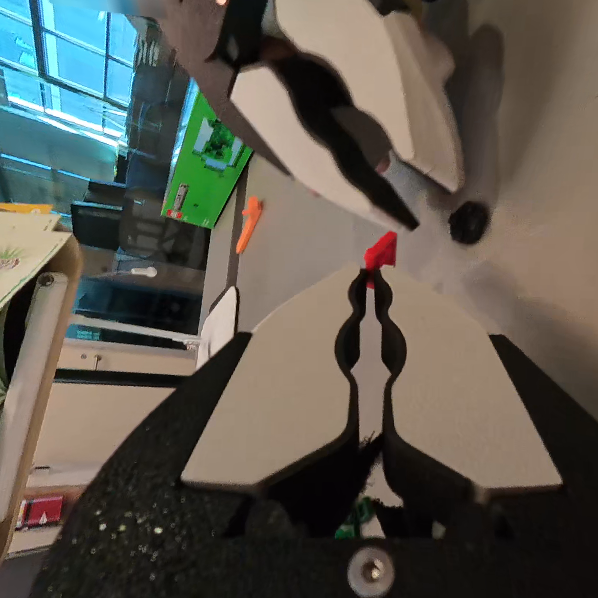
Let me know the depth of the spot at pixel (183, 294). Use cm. 413.6 cm.
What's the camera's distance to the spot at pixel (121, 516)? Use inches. 2.5 in.
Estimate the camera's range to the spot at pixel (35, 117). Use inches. 202.8 in.
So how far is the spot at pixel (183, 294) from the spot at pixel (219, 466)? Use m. 4.199 m.
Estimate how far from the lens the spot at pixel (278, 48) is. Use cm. 16.6 cm.
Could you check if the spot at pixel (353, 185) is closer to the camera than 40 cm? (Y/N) Y.
